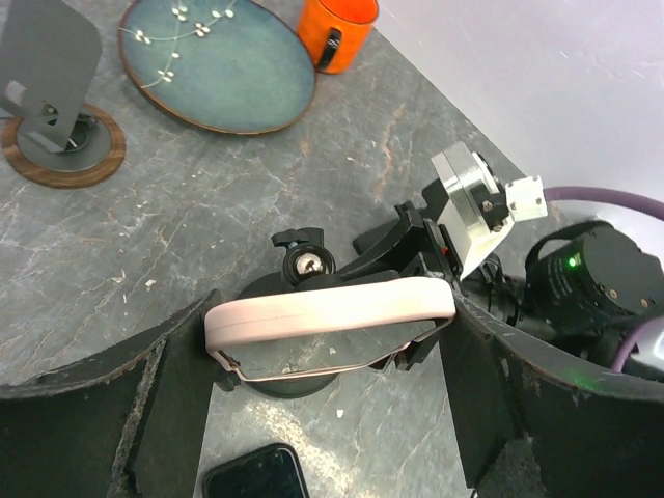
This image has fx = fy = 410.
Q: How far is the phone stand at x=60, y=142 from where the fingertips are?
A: 281 millimeters
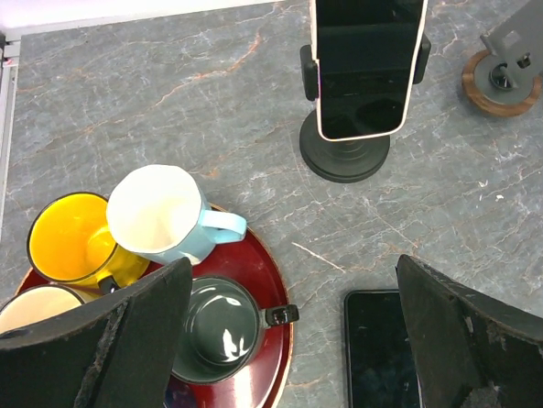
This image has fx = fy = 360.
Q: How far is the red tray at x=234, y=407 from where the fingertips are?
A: 278 millimeters
